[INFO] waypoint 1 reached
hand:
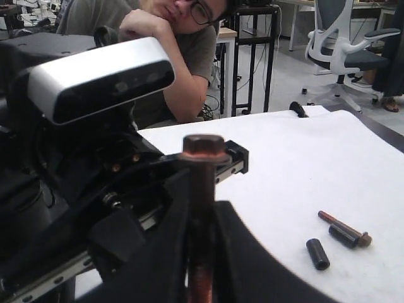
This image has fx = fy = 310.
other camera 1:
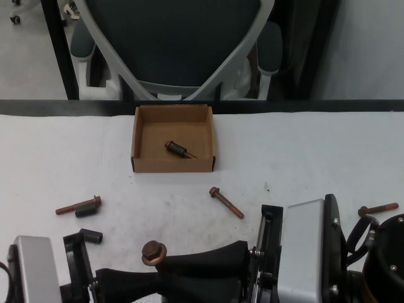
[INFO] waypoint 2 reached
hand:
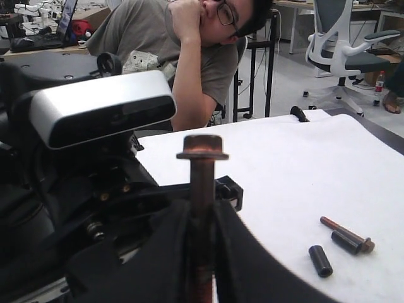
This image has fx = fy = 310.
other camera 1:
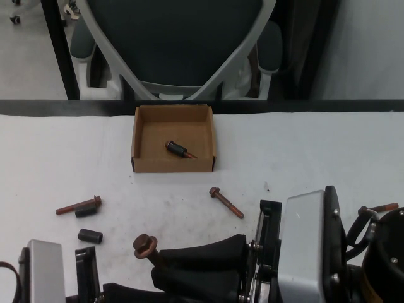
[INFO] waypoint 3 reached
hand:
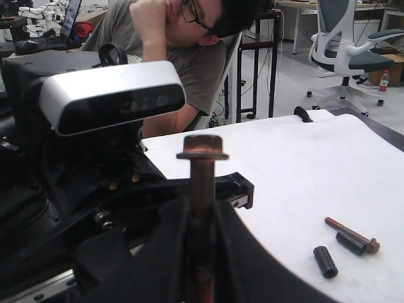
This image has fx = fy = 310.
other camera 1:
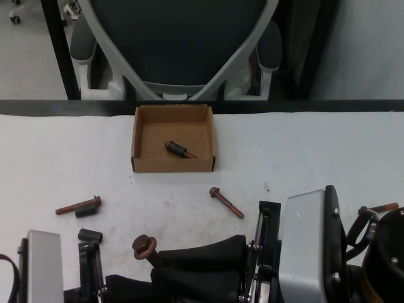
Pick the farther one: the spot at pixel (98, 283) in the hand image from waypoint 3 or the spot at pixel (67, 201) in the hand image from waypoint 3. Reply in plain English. It's the spot at pixel (67, 201) in the hand image from waypoint 3.
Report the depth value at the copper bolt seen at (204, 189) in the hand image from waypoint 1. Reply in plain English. The camera is 0.10 meters from the copper bolt seen at (204, 189) in the hand image from waypoint 1.
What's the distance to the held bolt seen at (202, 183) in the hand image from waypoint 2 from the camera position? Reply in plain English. About 0.10 meters.
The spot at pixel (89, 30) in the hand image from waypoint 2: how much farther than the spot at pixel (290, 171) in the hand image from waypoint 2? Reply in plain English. It's 1.26 meters deeper.
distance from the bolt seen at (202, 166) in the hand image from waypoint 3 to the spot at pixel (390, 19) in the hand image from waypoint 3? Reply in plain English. Best guess: 3.91 meters.
